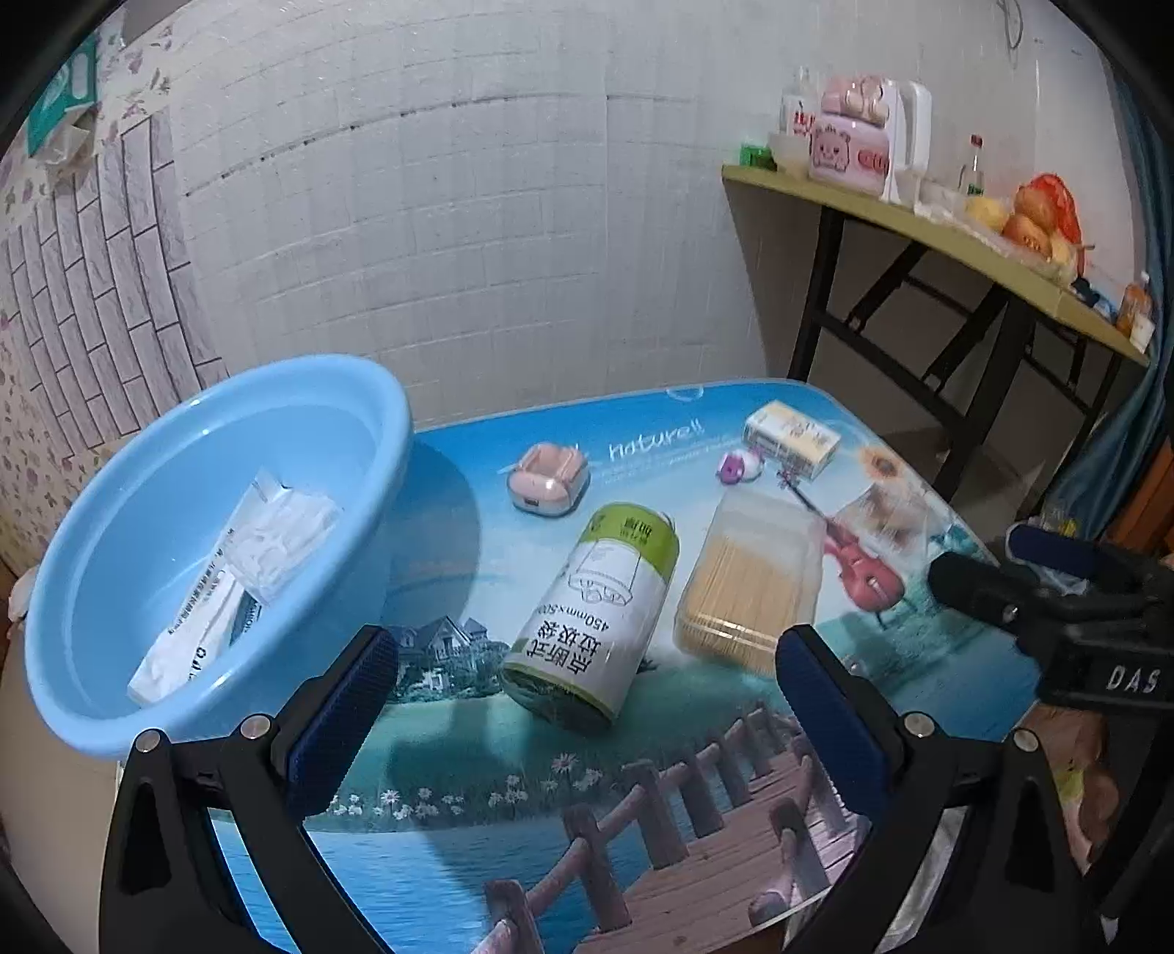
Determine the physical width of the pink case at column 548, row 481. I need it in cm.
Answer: roughly 4.7 centimeters
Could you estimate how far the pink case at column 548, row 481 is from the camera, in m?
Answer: roughly 0.253 meters
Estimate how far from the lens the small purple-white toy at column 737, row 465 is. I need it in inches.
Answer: roughly 10.9 inches
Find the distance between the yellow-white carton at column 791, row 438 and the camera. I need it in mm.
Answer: roughly 292 millimeters
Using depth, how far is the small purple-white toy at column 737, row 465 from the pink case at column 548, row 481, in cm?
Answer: roughly 12.1 centimeters
